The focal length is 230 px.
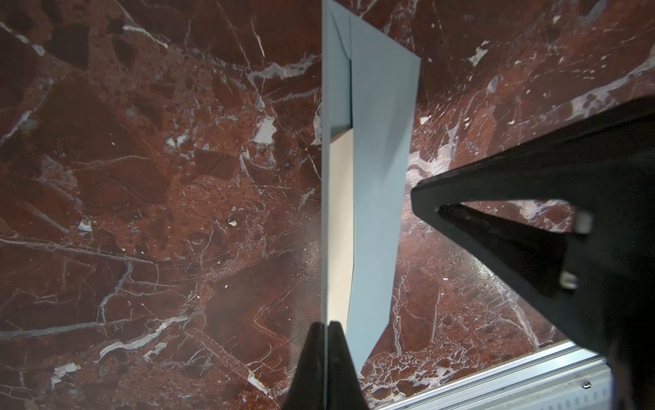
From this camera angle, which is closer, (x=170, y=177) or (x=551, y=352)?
(x=170, y=177)

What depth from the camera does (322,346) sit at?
3.14 inches

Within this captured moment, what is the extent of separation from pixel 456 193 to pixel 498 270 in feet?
0.112

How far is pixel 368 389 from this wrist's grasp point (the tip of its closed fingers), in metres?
0.251

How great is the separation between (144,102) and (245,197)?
3.63 inches

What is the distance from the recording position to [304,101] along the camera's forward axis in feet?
0.541

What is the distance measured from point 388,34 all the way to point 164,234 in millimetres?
228

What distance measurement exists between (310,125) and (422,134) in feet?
0.282

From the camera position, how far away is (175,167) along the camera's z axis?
178 millimetres

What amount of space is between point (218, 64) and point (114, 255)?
0.181 m

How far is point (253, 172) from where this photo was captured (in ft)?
0.595

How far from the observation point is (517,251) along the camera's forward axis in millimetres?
95

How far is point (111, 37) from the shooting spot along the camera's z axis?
148 millimetres

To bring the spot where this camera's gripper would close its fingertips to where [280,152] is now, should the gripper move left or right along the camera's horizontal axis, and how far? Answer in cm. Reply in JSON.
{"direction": "left", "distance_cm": 3.5}

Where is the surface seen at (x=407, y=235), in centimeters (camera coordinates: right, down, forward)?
(7.3, 2.7, 20.7)

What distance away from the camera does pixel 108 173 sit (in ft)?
0.584

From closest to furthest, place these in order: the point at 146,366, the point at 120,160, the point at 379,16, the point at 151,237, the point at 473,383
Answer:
the point at 379,16, the point at 120,160, the point at 151,237, the point at 146,366, the point at 473,383

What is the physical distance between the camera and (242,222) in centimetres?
19.7

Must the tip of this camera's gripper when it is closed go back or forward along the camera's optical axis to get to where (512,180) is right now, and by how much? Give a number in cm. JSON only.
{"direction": "back", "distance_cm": 1.8}

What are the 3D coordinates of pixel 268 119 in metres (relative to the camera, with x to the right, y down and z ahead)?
(-0.042, -0.058, 0.168)

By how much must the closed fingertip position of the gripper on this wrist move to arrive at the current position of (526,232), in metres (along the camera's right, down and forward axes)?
(0.089, -0.039, 0.006)

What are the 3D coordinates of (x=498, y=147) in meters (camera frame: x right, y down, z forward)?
(0.137, -0.042, 0.181)

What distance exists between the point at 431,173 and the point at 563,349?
275mm

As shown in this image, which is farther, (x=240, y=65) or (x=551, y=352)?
(x=551, y=352)

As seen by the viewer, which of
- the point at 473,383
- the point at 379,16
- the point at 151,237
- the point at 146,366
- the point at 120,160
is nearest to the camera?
the point at 379,16

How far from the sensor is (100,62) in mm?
152

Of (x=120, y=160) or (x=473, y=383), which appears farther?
(x=473, y=383)
